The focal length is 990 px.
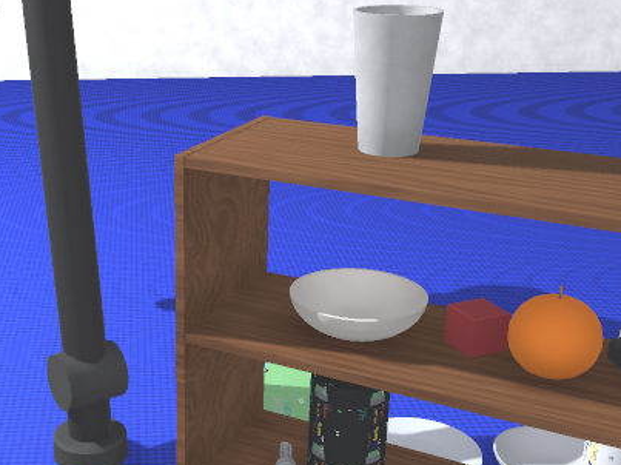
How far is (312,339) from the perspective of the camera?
80.3 cm

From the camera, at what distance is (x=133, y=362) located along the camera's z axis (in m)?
1.409

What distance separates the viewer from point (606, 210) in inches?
26.04

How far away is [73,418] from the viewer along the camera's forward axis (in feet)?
3.696

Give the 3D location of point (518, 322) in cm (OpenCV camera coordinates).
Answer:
(15.0, 6.6, 74.7)

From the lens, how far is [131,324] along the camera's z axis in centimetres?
153.3

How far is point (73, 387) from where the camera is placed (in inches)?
42.75

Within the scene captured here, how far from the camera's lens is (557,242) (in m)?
1.977

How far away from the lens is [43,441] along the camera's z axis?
1194 millimetres

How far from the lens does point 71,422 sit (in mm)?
1131

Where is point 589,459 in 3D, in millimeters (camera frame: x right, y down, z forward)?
(285, 236, 1063)
